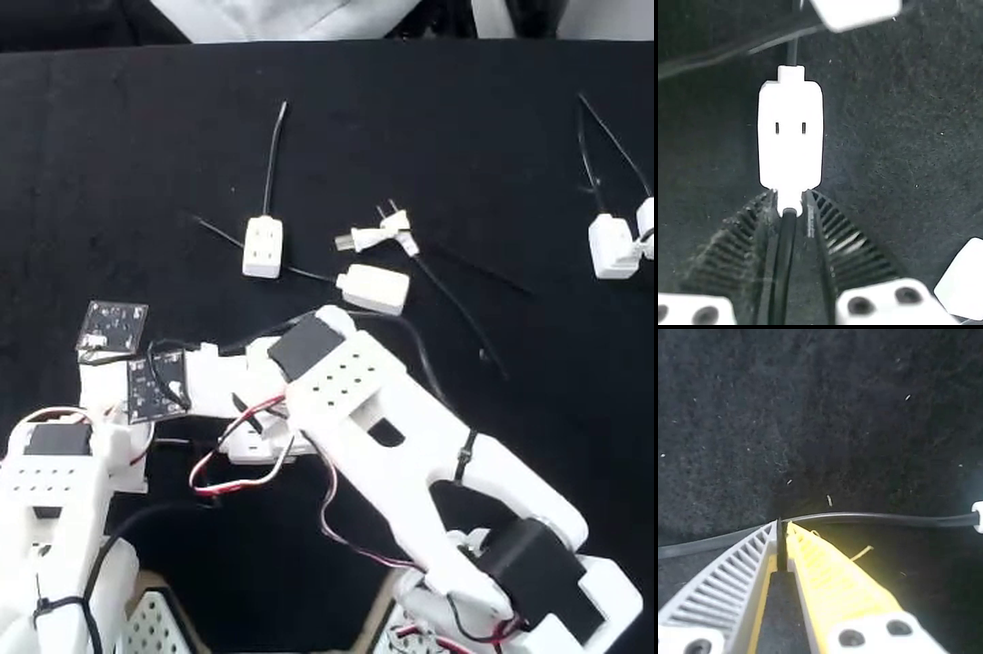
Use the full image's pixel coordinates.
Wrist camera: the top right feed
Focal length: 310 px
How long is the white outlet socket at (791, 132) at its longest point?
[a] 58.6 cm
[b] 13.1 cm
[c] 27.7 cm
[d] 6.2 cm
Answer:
[d] 6.2 cm
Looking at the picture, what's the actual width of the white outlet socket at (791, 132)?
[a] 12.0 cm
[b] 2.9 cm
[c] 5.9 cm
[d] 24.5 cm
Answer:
[b] 2.9 cm
